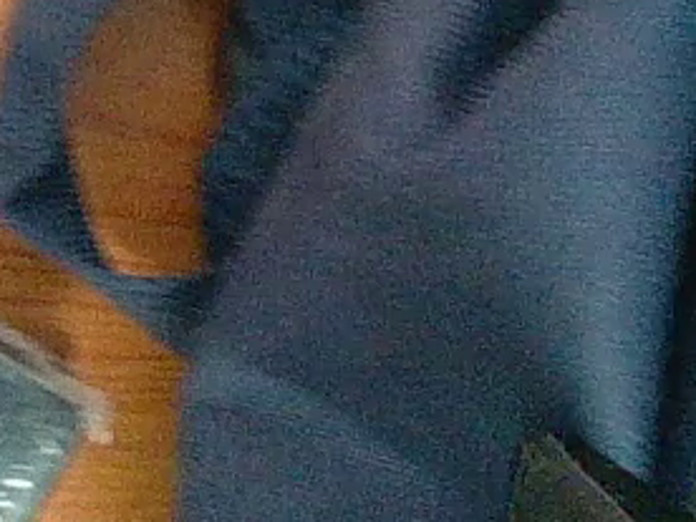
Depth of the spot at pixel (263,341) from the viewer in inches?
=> 4.4 inches.
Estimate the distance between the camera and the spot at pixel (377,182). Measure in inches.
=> 4.2 inches.
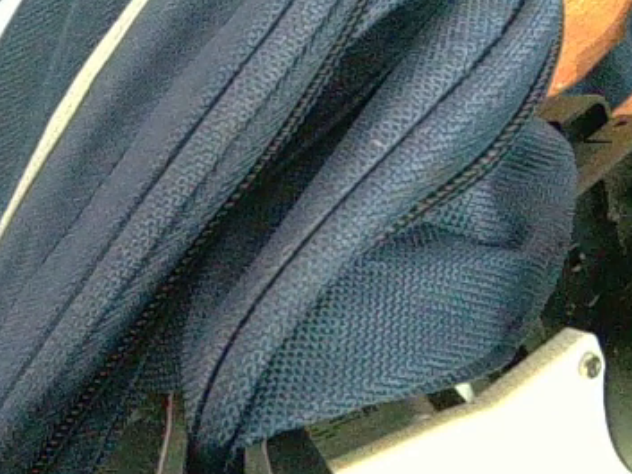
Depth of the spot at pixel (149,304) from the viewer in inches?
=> 3.7 inches.
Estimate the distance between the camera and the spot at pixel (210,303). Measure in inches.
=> 3.5 inches.
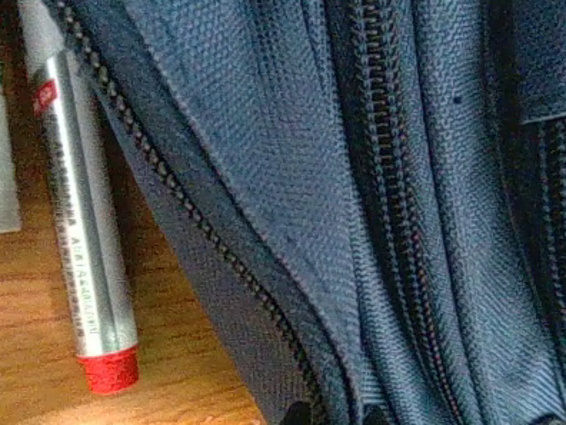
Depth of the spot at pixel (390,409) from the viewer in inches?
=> 3.9 inches.
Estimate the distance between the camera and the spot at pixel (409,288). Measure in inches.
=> 3.5 inches.
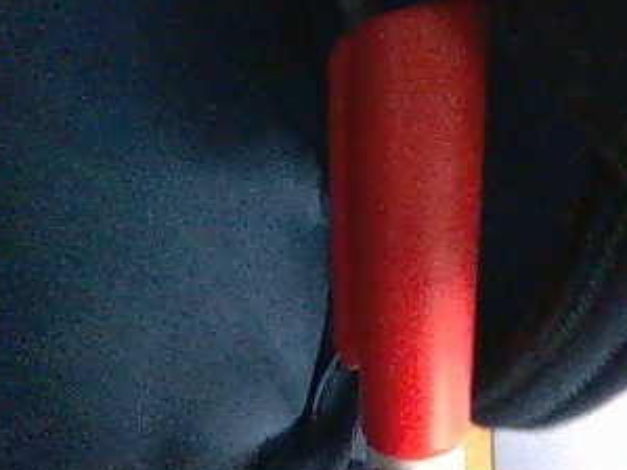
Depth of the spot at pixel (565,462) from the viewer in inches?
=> 22.3 inches.
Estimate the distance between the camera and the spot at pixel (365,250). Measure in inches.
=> 2.9 inches.
